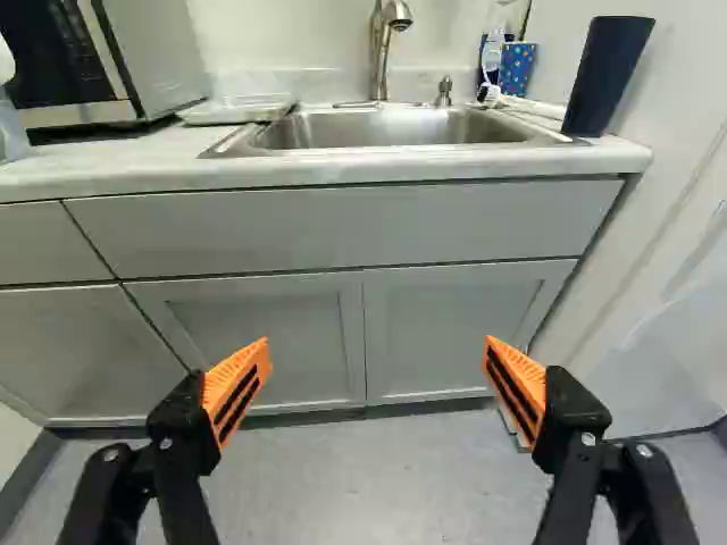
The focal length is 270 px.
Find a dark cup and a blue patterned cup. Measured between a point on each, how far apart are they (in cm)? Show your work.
Dark cup: pixel (609, 78), depth ≈ 41.7 cm
Blue patterned cup: pixel (516, 72), depth ≈ 70.0 cm
Gap in the image plane ≈ 22.9 cm
Depth gap = 70.0 − 41.7 = 28.3 cm
Distance = √(gap in the image plane² + depth gap²) = √(22.9² + 28.3²) = 36.4 cm
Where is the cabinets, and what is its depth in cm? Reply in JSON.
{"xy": [260, 323], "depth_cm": 59.1}
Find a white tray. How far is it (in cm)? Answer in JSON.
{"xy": [232, 114], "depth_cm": 59.4}
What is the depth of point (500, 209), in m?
0.466
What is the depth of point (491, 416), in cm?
94.9
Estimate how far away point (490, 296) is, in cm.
60.0
